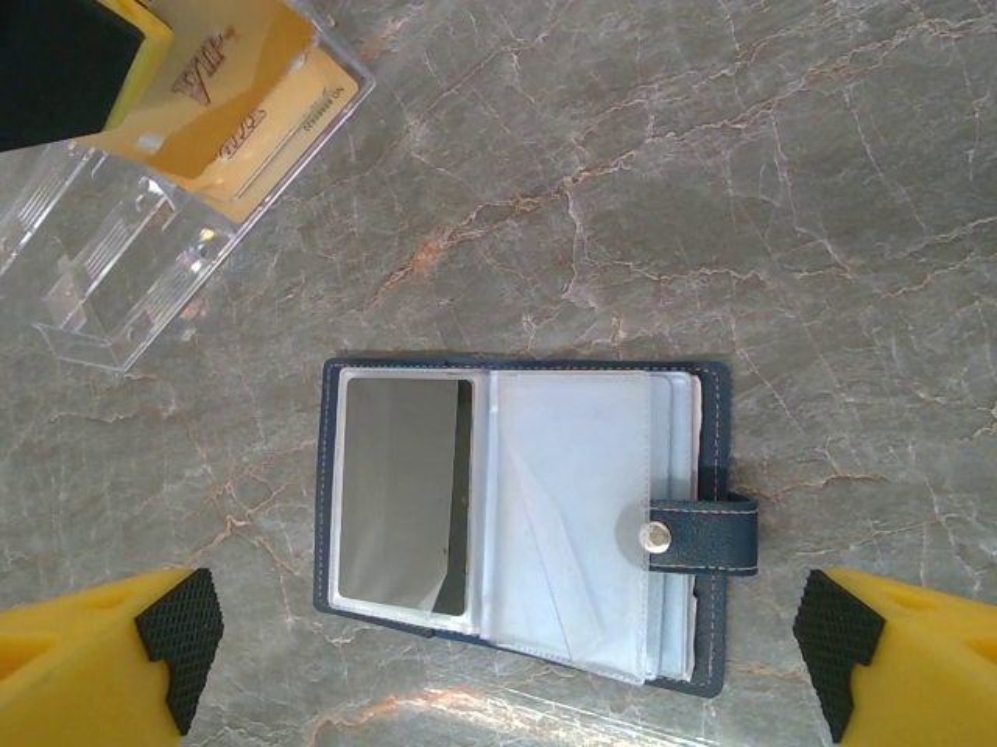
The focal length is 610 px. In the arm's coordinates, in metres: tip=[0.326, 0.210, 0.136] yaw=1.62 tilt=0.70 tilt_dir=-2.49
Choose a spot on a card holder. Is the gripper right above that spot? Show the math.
Card holder: at (522, 522)
Where the gripper would land: (652, 514)
Error right in the picture ≈ -0.045 m
Error up in the picture ≈ -0.006 m
Picture right, in the arm's axes = (cos(yaw), sin(yaw)) = (cos(1.62), sin(1.62)) = (-0.049, 0.999)
Picture up, in the arm's axes = (-sin(yaw), cos(yaw)) = (-0.999, -0.049)
Move = error right × picture right + error up × picture up = -0.045 × (-0.049, 0.999) + (-0.006) × (-0.999, -0.049) = (0.008, -0.045) m
New position = tip + move = (0.326, 0.210) + (0.008, -0.045) = (0.334, 0.165) m
Distance to move = √(0.008² + (-0.045)²) = 0.046 m
Lined up (within 0.02 m)? 0.046 ≥ 0.02, so no
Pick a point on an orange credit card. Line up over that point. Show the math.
Orange credit card: at (257, 86)
Where the gripper would land: (652, 514)
Error right in the picture ≈ -0.145 m
Error up in the picture ≈ 0.162 m
Picture right, in the arm's axes = (cos(yaw), sin(yaw)) = (cos(1.62), sin(1.62)) = (-0.049, 0.999)
Picture up, in the arm's axes = (-sin(yaw), cos(yaw)) = (-0.999, -0.049)
Move = error right × picture right + error up × picture up = -0.145 × (-0.049, 0.999) + 0.162 × (-0.999, -0.049) = (-0.155, -0.153) m
New position = tip + move = (0.326, 0.210) + (-0.155, -0.153) = (0.171, 0.057) m
Distance to move = √((-0.155)² + (-0.153)²) = 0.218 m
Lined up before moving (within 0.02 m)? 0.218 ≥ 0.02, so no
